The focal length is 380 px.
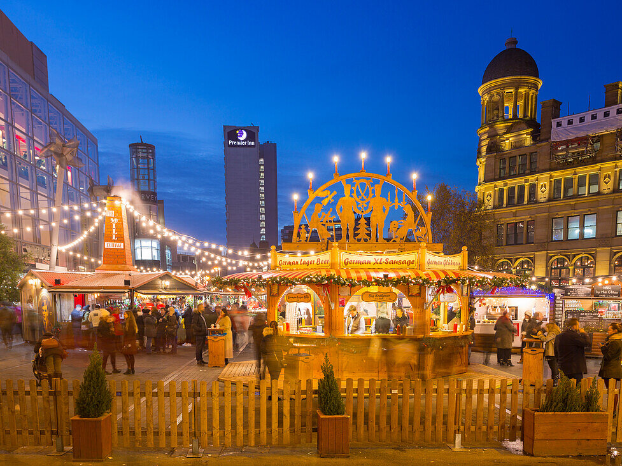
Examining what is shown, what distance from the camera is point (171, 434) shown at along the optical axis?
233 inches

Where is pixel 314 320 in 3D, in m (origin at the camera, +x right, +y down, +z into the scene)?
(0.12, 2.99, 13.04)

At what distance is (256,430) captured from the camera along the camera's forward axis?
20.6ft

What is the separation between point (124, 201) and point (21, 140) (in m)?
23.1

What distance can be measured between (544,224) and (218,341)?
1215 inches

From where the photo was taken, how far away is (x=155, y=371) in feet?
37.4

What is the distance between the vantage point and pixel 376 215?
38.3ft

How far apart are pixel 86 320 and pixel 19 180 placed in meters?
22.7

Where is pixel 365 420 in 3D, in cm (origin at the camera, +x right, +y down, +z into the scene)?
(107, 370, 758)

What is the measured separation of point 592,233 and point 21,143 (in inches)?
1875

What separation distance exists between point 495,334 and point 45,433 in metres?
13.3

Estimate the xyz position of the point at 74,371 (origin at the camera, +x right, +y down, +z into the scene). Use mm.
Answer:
(-7074, 4156, 11259)

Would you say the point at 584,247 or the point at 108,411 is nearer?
the point at 108,411

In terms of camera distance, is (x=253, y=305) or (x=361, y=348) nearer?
(x=361, y=348)

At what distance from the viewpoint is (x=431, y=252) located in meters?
12.0

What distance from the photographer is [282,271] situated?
457 inches

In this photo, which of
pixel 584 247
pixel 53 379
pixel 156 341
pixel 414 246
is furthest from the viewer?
pixel 584 247

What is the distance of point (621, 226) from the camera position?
29110mm

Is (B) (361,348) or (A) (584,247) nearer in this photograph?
(B) (361,348)

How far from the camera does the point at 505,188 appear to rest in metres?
35.4

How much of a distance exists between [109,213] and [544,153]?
109 feet

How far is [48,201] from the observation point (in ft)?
119

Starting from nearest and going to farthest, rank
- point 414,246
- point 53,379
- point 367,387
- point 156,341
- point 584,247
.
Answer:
point 53,379 → point 367,387 → point 414,246 → point 156,341 → point 584,247
